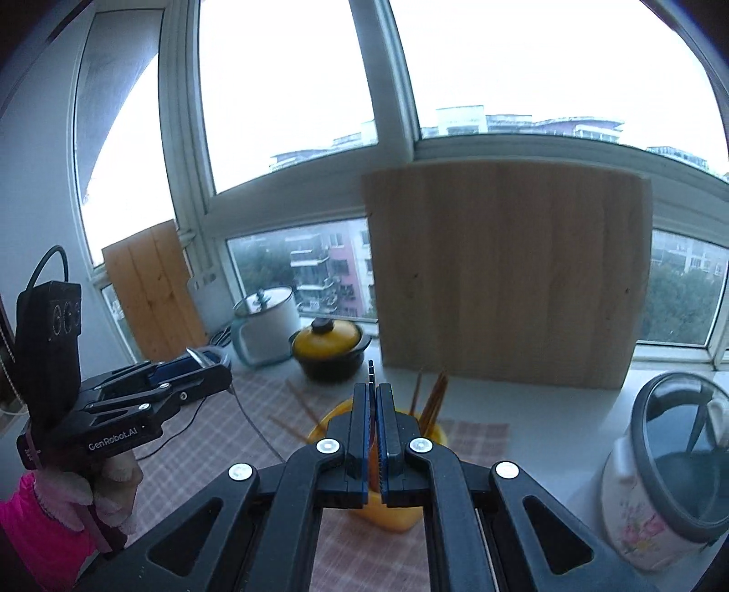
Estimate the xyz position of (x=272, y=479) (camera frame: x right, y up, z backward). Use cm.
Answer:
(-2.7, -4.6, -6.7)

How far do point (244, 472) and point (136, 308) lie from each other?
2.656 ft

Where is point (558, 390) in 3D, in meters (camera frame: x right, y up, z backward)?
(0.363, -0.139, -0.427)

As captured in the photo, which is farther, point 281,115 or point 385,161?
point 281,115

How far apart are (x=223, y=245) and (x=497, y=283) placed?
32.04 inches

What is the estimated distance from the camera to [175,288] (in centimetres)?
69.7

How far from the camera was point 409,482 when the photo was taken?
69mm

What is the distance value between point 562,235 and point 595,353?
23.2 cm

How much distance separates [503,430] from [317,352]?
1.223 ft

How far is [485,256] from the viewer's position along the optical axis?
43.1 centimetres

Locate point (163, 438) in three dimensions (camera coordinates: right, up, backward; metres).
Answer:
(-0.452, -0.271, -0.462)

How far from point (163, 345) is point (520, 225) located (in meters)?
0.927

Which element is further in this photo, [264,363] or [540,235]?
[264,363]

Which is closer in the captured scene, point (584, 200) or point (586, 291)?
point (584, 200)

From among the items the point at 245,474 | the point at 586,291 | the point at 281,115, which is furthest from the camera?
the point at 281,115

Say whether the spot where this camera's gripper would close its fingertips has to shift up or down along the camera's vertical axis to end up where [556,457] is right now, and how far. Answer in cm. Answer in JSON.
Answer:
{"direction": "down", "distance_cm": 17.6}

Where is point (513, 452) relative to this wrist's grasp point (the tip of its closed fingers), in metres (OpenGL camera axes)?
(0.221, -0.167, -0.218)

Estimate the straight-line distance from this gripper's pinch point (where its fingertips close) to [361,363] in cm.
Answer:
47.7

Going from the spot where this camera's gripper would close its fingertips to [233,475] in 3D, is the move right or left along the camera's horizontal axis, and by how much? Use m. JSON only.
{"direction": "left", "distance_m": 0.038}

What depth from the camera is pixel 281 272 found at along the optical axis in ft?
2.675

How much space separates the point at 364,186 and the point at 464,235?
0.200 m

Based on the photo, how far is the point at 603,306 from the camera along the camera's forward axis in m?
0.358

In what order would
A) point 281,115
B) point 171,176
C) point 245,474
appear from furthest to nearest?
1. point 171,176
2. point 281,115
3. point 245,474

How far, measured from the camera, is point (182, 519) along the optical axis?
4.3 cm

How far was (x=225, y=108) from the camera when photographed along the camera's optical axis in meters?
0.565

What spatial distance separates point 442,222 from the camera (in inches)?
17.29

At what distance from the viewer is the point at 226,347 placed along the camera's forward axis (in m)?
0.791
